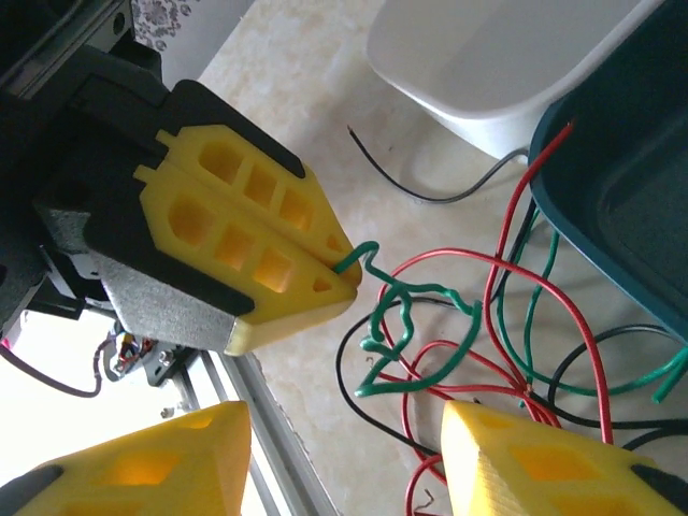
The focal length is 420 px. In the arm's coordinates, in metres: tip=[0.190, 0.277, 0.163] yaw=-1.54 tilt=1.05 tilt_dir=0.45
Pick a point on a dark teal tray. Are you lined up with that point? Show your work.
Dark teal tray: at (613, 188)
Spot straight below the gripper: (526, 446)
Gap right in the image ≈ 0.069 m
Gap up in the image ≈ 0.120 m
Image right, in the arm's axes = (cos(yaw), sin(yaw)) = (cos(-1.54), sin(-1.54)) = (0.031, -1.000)
Image up, in the arm's axes = (-sin(yaw), cos(yaw)) = (1.000, 0.031)
Move = gap right × image right + gap up × image up = 0.069 × (0.031, -1.000) + 0.120 × (1.000, 0.031) = (0.122, -0.065) m
New position = tip + move = (0.190, 0.277) + (0.122, -0.065) = (0.312, 0.212) m
Length of the move = √(0.122² + (-0.065)²) = 0.138 m
Lined up (within 0.02 m)? 0.138 ≥ 0.02, so no
